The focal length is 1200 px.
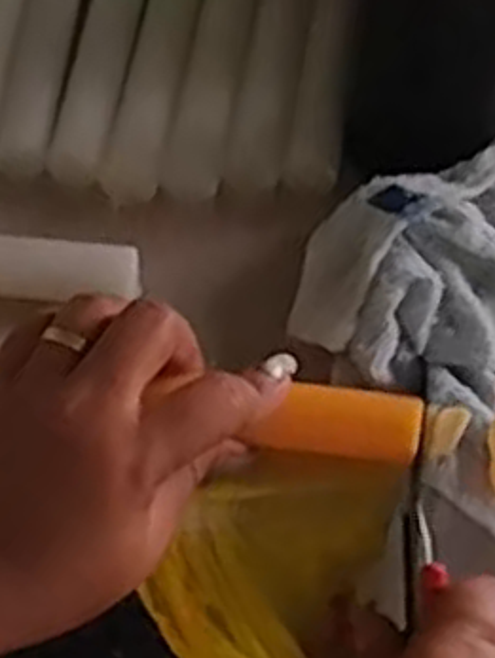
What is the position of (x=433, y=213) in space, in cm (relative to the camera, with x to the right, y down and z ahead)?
(6.4, -4.0, 42.4)

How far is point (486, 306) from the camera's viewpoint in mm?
435

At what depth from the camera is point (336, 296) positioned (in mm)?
427

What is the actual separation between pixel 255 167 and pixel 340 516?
0.460 feet

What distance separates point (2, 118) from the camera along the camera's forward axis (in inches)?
18.43

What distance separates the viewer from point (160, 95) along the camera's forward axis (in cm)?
48.4

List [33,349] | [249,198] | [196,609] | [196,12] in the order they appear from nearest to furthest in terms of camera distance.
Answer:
[33,349], [196,609], [249,198], [196,12]

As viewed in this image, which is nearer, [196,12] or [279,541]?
[279,541]

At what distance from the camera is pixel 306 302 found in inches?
16.98

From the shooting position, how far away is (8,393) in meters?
0.370

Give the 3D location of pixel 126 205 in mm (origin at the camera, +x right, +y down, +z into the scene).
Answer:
(-47, -48, 469)

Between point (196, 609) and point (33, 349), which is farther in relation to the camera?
point (196, 609)

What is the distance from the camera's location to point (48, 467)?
1.162 ft

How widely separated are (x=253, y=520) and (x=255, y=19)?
0.720 ft

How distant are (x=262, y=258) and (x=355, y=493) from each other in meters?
0.099

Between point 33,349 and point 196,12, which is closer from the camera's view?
point 33,349

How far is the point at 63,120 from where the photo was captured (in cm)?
47.0

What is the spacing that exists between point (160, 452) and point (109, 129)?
0.542 ft

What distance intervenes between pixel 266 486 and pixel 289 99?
16.4 cm

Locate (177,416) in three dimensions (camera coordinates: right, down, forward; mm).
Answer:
(-21, 26, 354)

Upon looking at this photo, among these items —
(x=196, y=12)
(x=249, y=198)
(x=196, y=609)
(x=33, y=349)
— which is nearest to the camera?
(x=33, y=349)

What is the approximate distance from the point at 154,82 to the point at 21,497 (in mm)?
203

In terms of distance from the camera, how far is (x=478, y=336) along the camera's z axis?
425mm
